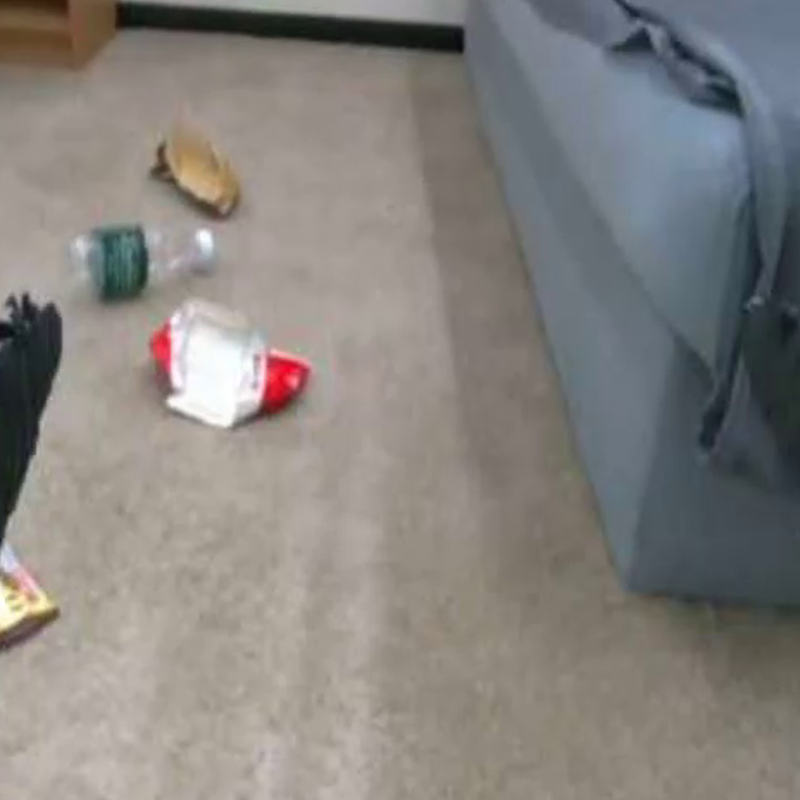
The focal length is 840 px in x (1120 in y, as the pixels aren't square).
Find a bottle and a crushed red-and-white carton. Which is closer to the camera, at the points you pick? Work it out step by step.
Bottle: at (121, 259), depth ≈ 96.3 cm
Crushed red-and-white carton: at (225, 376), depth ≈ 82.5 cm
Compare the depths: 82.5 < 96.3
Answer: crushed red-and-white carton
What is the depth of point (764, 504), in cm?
61.9
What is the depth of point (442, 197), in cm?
130.2
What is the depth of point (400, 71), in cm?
184.8
